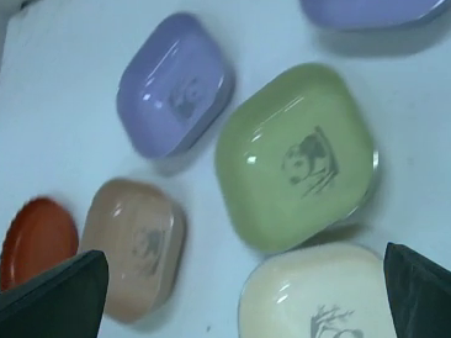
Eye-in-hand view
In this gripper camera view, is the lavender dish seen at (176, 83) too wide to fit between fingers that open to 9 cm? Return a boolean. -> true
Compared with the red-orange plate seen at (42, 239), is the tan dish seen at (134, 225) further right or left in the photo? -> right
In the image, does the lavender dish seen at (176, 83) appear up or down from the tan dish seen at (134, 225)? -> up
In the camera view, which way is the lavender dish seen at (176, 83) from the red-orange plate seen at (42, 239): left or right? -> right
For the red-orange plate seen at (42, 239) to reach the lavender dish seen at (176, 83), which vertical direction in the image does it need to move? -> up
